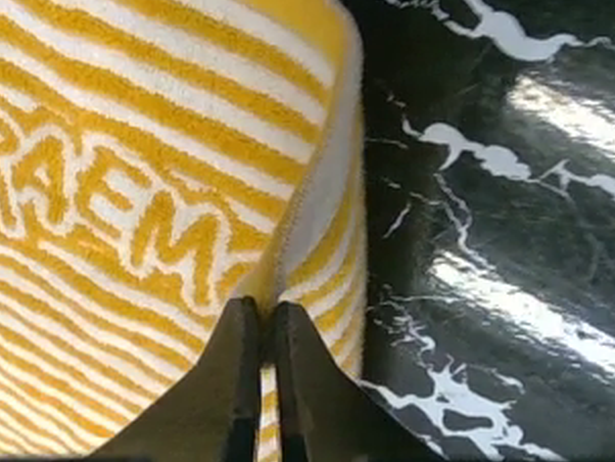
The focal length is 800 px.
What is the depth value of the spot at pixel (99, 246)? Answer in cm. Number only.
29.2
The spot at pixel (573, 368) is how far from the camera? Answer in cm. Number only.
23.6
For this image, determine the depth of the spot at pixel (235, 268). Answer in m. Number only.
0.267
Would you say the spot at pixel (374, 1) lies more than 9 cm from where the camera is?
yes
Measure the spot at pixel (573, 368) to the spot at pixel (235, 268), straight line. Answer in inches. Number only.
4.3
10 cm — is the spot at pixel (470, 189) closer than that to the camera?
no
